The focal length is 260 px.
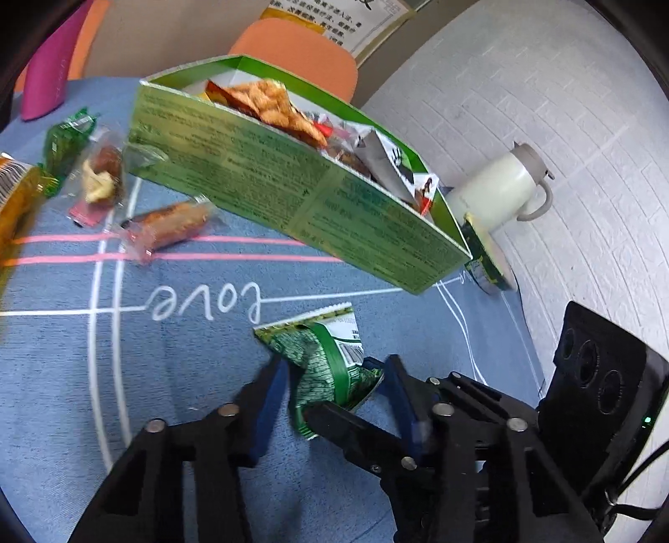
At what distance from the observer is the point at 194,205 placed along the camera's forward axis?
0.398 ft

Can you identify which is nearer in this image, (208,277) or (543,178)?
(208,277)

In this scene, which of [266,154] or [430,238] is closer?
[266,154]

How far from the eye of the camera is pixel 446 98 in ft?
1.95

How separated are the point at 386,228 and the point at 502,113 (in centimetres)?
68.7

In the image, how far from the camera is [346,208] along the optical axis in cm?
16.1

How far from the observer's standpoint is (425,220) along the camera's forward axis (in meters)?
0.17

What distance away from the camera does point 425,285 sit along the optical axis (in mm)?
231

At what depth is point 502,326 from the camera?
1.248 ft

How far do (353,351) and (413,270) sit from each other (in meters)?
0.11

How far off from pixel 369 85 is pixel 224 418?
1.15 metres

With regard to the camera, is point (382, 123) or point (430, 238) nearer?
point (430, 238)

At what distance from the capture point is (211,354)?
11.2 centimetres

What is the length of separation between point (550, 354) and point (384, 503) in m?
0.58

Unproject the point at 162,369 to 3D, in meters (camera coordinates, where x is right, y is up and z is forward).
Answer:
(-0.078, -0.034, 0.093)

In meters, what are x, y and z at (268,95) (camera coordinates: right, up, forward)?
(-0.039, 0.116, 0.114)

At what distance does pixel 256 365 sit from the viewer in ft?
0.40

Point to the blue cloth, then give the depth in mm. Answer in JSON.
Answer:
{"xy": [176, 376], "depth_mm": 96}
